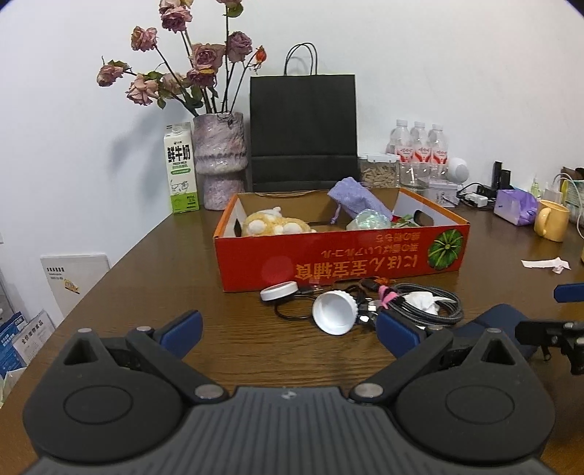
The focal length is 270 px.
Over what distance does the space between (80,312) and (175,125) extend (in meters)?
0.533

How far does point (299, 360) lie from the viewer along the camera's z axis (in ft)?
0.716

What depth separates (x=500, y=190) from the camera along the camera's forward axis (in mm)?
554

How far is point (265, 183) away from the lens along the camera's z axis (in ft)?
2.109

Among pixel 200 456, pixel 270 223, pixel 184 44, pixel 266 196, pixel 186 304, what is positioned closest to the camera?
pixel 200 456

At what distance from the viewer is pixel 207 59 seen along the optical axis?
0.442 metres

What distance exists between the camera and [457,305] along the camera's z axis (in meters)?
0.240

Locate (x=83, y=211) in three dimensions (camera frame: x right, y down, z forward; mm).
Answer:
(-735, -120, 763)

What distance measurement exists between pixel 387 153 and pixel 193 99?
1.788ft

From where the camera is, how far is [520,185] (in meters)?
0.760

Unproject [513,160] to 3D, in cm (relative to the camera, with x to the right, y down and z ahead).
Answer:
(83.2, -31.4, 72.4)

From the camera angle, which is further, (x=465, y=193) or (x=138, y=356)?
(x=465, y=193)

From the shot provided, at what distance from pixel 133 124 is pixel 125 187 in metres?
0.204

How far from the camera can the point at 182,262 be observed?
406 millimetres

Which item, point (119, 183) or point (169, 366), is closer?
point (169, 366)

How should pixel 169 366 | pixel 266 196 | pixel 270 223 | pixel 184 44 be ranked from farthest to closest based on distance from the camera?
pixel 184 44 → pixel 266 196 → pixel 270 223 → pixel 169 366

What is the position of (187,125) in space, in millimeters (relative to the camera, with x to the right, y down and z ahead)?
(-266, -311, 626)

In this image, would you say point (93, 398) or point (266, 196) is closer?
point (93, 398)

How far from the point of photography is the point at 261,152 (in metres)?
0.617

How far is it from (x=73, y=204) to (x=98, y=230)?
143 millimetres

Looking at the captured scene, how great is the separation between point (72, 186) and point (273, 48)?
0.811 metres

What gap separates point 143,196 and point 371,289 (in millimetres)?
752

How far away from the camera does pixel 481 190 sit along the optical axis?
28.61 inches
